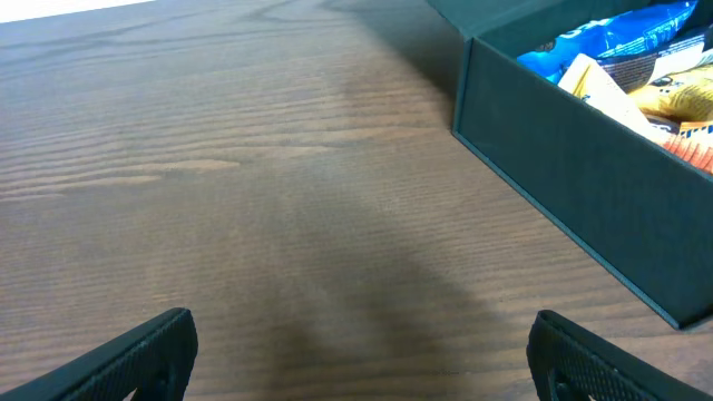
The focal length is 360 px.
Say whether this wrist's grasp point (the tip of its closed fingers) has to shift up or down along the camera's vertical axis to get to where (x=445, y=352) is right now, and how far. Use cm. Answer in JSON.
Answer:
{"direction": "down", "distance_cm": 4.6}

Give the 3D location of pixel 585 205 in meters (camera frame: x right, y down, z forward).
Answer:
(0.132, 0.002, 0.210)

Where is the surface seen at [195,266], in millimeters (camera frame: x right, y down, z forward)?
(-105, 42, 230)

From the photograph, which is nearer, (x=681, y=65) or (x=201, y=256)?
(x=201, y=256)

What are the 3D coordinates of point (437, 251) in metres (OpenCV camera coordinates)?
(0.048, 0.031, 0.226)

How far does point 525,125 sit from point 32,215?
35.3 centimetres

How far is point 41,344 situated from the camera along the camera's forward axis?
8.12 inches

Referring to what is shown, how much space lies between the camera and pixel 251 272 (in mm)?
226

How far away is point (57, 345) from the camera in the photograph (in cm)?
20.5

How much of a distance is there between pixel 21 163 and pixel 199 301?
22.8 centimetres

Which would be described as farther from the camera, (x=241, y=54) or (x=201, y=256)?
(x=241, y=54)

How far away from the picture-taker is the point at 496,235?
230mm

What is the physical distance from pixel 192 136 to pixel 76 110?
0.136 meters

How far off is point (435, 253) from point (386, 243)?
3.1 cm

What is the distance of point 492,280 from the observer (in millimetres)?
212

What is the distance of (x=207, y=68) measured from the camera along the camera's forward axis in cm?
36.9

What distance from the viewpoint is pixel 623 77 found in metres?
0.251

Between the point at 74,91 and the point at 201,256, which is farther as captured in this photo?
the point at 74,91

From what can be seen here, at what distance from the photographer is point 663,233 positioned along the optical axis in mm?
177

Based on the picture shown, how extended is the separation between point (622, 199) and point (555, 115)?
0.187 feet

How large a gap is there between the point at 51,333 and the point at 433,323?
0.222 metres

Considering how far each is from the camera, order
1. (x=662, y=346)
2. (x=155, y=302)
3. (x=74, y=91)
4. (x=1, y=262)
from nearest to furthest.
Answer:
(x=662, y=346) < (x=155, y=302) < (x=1, y=262) < (x=74, y=91)

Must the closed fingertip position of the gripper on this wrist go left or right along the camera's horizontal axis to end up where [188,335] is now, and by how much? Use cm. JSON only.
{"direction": "left", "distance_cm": 4.3}

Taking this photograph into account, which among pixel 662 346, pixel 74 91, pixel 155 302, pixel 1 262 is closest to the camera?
pixel 662 346

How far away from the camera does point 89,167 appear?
11.52 inches

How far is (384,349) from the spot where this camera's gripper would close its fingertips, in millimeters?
108

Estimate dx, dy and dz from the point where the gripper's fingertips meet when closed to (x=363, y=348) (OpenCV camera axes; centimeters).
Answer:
(0.3, 4.5, 9.9)
